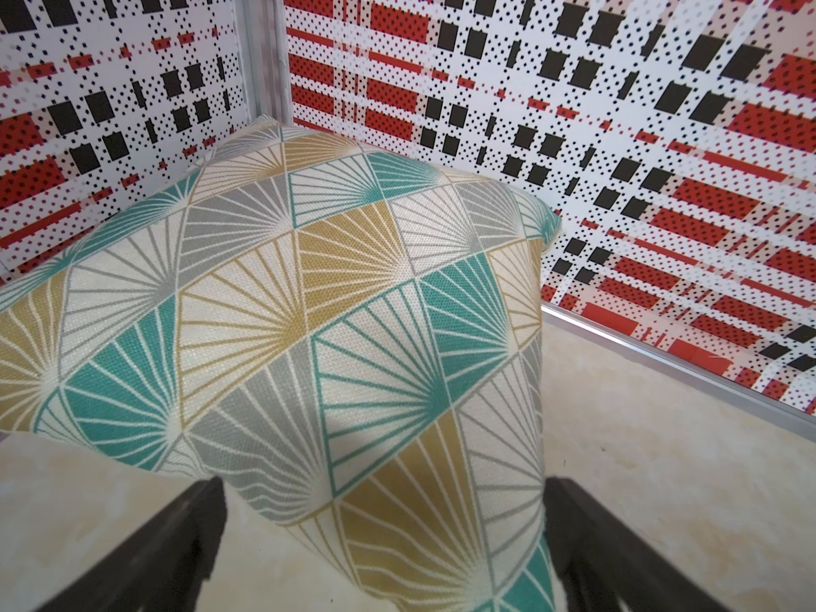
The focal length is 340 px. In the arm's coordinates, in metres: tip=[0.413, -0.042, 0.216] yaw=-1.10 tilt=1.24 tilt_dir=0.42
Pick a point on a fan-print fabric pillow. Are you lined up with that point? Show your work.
Fan-print fabric pillow: pixel (285, 332)
Where the gripper would land, going straight down: (348, 565)
Offset right in the image ≈ -0.044 m
Offset up in the image ≈ 0.085 m
Image right, in the arm's axes = (cos(yaw), sin(yaw)) = (cos(-1.10), sin(-1.10)) = (0.454, -0.891)
Image up, in the arm's axes = (-sin(yaw), cos(yaw)) = (0.891, 0.454)
Move = offset right · image right + offset up · image up = -0.044 · (0.454, -0.891) + 0.085 · (0.891, 0.454) = (0.056, 0.078) m
Target = tip + move = (0.413, -0.042) + (0.056, 0.078) = (0.469, 0.036) m
Length of the move = √(0.056² + 0.078²) = 0.096 m
Lined up (within 0.02 m)? 0.096 ≥ 0.02, so no
